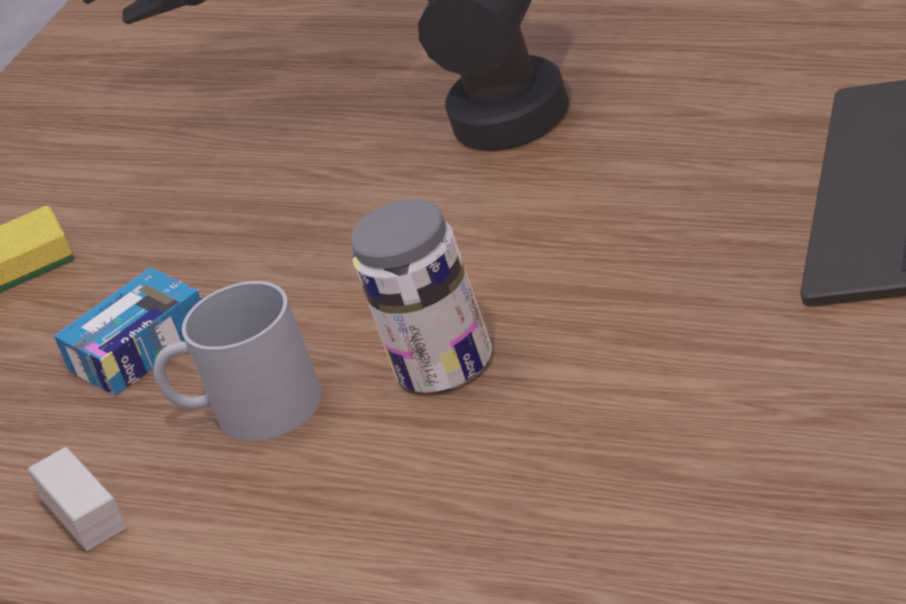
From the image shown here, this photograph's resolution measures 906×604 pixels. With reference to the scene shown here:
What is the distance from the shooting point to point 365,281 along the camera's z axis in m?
2.657

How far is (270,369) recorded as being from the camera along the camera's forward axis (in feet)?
8.824

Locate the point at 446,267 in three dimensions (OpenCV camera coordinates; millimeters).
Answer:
(-5, -27, 2650)

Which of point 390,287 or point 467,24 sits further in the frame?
point 467,24

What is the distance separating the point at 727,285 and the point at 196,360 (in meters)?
0.435

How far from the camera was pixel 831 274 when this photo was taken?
2667 mm

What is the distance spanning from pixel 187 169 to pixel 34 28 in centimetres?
194.2

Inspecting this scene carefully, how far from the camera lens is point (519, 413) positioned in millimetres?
2654

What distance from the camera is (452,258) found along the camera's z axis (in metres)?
2.656

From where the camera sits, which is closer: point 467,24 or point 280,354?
point 280,354

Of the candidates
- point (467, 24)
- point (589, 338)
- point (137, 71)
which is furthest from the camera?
point (137, 71)

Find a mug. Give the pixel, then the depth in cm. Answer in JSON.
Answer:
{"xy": [246, 361], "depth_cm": 267.9}

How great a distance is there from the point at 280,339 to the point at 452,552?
10.27 inches

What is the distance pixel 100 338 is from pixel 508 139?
411mm

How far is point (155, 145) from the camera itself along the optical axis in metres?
3.161

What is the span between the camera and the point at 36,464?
2725mm

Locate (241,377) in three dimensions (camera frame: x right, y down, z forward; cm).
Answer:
(-17.1, 6.1, 268.7)

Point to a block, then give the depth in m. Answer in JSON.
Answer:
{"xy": [76, 498], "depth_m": 2.670}

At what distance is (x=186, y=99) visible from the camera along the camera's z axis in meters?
3.216
